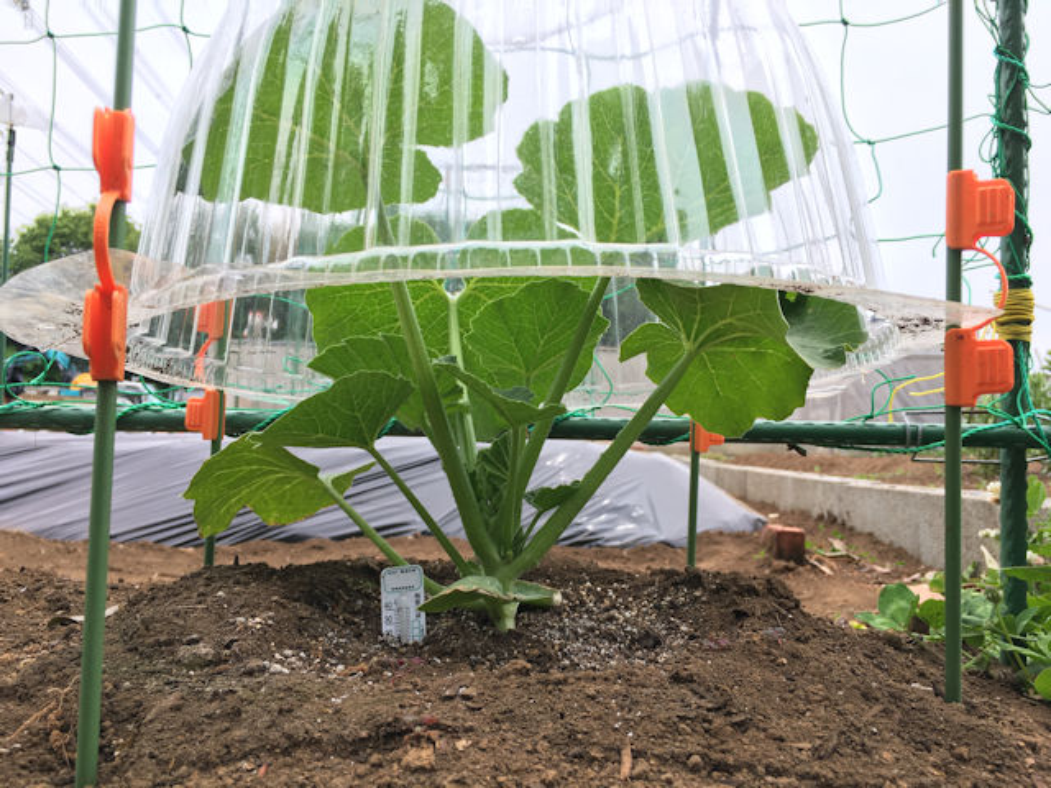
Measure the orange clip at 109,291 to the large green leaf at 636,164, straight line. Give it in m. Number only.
0.256

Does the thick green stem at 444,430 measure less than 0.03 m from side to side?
Yes

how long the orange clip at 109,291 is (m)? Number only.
0.129

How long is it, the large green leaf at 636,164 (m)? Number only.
0.140

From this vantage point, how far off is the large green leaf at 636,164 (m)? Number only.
0.492

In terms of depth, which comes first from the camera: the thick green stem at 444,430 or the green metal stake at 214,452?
thick green stem

